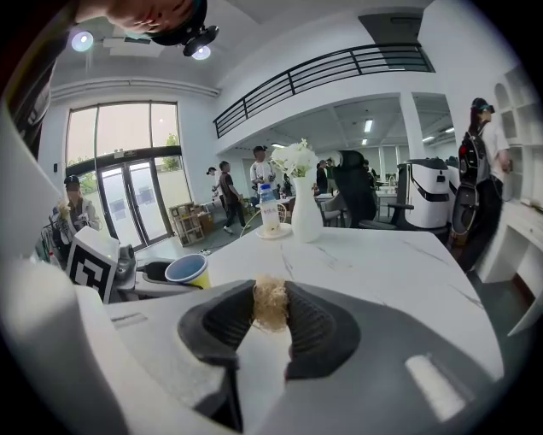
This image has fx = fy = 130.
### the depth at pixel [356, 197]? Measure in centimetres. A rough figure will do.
Depth: 94 cm.

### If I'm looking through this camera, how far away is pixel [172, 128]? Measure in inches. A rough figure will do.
Its depth is about 117 in.

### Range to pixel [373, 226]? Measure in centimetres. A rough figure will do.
Maybe 65 cm.

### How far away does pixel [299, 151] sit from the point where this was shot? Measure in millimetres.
301 mm or so.

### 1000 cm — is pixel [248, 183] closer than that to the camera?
Yes.

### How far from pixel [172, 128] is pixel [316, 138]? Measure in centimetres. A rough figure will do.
Roughly 505 cm.

